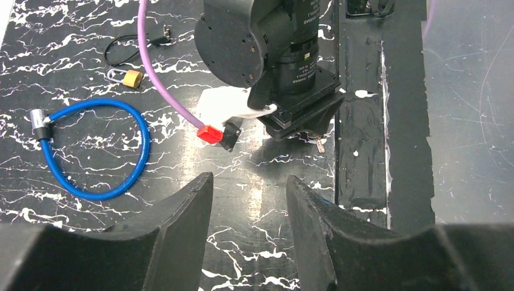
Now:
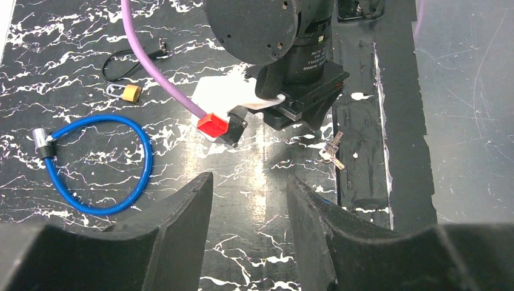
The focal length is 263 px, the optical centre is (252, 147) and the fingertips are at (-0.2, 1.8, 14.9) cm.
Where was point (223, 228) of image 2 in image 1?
[217, 219]
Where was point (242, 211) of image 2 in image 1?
[237, 203]
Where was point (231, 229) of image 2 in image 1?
[225, 221]
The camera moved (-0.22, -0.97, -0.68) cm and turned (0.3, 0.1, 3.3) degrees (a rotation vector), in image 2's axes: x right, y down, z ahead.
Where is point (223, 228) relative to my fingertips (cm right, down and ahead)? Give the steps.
In image 1: (217, 219)
Lens distortion: small
With the camera's turn undone = (217, 219) rotated by (-0.3, -0.1, -3.3) degrees = (221, 222)
Disparity in y = 222 - 228 = -6 px, too small to triangulate
Depth by eye ≈ 39.0 cm
Right of the camera = (x - centre x) × depth / focal length = (223 - 252) × 39.0 / 263 = -4.3 cm
Down from the camera = (y - centre y) × depth / focal length = (228 - 147) × 39.0 / 263 = 12.0 cm
From the fingertips = (right, down, depth) - fingertips = (-4.3, 12.0, 39.0) - (-0.2, 1.8, 14.9) = (-4.1, 10.2, 24.1) cm
Between the fingers? no
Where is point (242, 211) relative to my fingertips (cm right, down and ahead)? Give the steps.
In image 1: (237, 203)
Lens distortion: small
With the camera's turn undone = (237, 203) rotated by (-0.3, -0.1, -3.3) degrees = (240, 205)
Disparity in y = 205 - 211 = -6 px, too small to triangulate
Depth by eye ≈ 39.0 cm
Right of the camera = (x - centre x) × depth / focal length = (242 - 252) × 39.0 / 263 = -1.5 cm
Down from the camera = (y - centre y) × depth / focal length = (211 - 147) × 39.0 / 263 = 9.5 cm
From the fingertips = (right, down, depth) - fingertips = (-1.5, 9.5, 39.0) - (-0.2, 1.8, 14.9) = (-1.3, 7.7, 24.1) cm
Between the fingers? no
